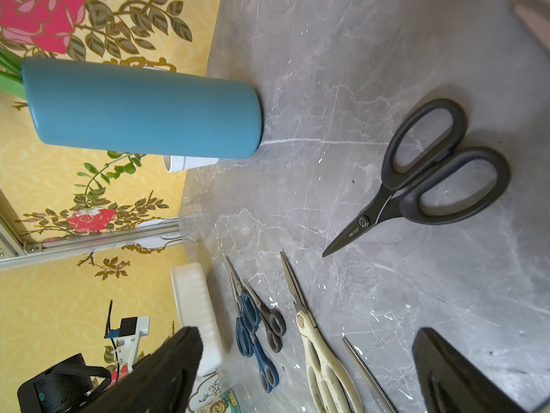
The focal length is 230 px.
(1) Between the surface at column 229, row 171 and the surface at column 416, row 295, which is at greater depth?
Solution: The surface at column 229, row 171.
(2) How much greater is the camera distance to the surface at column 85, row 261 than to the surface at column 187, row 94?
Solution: 55.2 cm.
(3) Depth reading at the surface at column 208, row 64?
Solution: 46.7 cm.
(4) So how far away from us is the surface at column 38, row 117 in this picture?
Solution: 21.6 cm.
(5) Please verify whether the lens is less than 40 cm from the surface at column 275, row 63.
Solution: Yes.
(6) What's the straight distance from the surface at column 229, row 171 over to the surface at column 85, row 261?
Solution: 68.9 cm.
